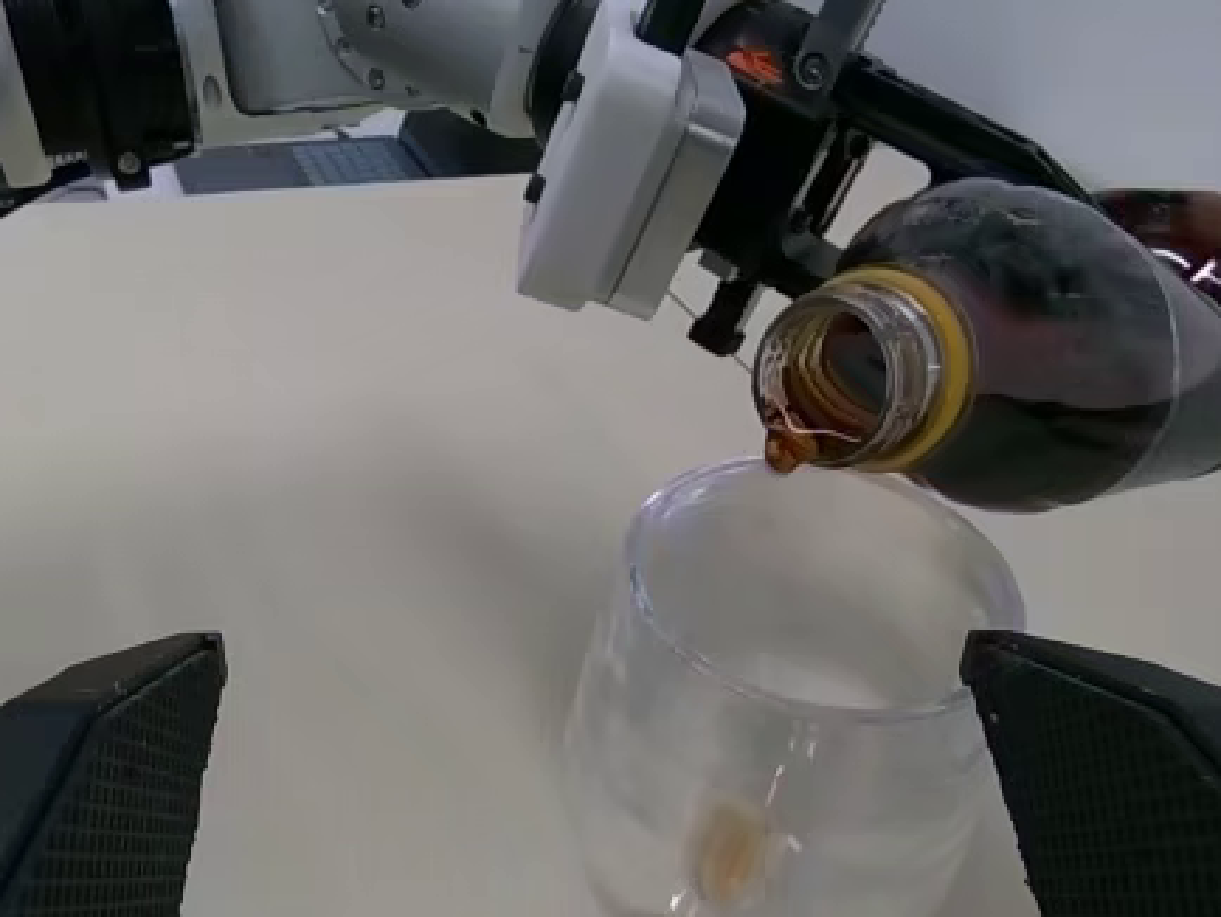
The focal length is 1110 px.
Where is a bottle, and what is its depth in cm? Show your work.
Location: (997, 350)
Edge pixels: (1008, 509), (1064, 199)
Size in pixels = √((1064 - 1008)² + (509 - 199)²) = 315 px
Real size ≈ 5.1 cm
Distance from the camera = focal length × real size / size in pixels = 1110 × 5.1 / 315 = 18.0 cm
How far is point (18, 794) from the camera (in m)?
0.07
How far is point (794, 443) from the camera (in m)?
0.17
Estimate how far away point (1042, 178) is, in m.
0.22
